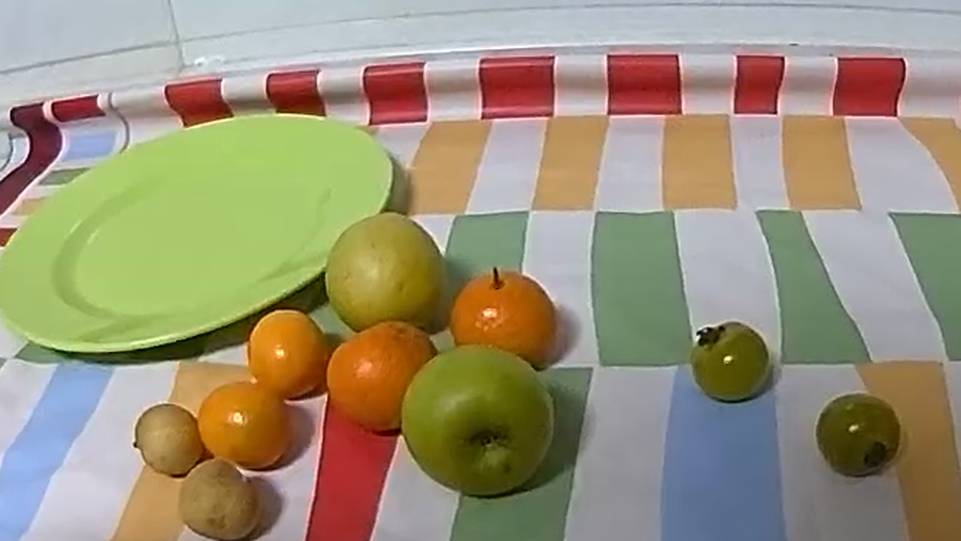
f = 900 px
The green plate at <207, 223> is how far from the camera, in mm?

442

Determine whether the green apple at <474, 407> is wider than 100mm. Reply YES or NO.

NO

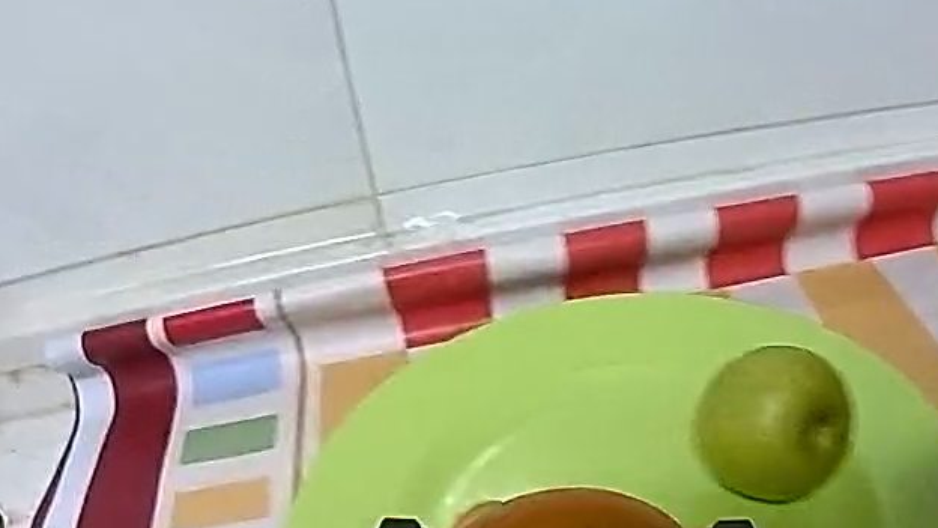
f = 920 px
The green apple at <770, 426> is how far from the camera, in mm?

271

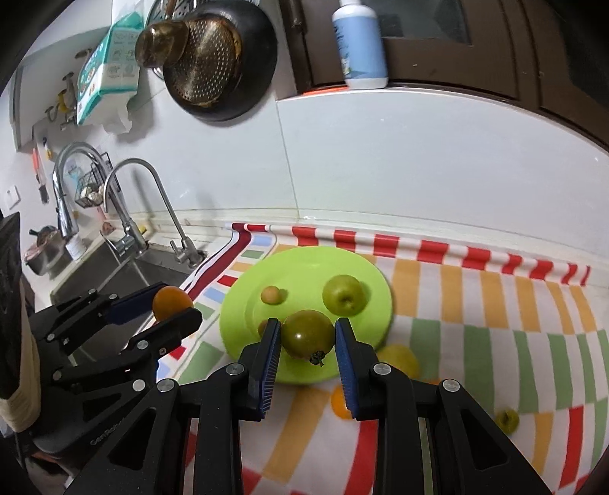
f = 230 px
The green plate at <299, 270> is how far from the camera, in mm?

354

